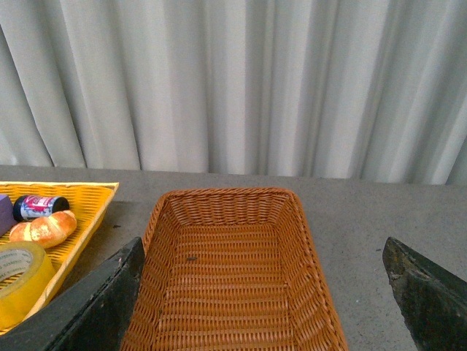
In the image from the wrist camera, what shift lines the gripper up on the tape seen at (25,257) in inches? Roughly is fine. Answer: 12 in left, 9 in down.
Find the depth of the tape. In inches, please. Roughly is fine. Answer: Approximately 16 in.
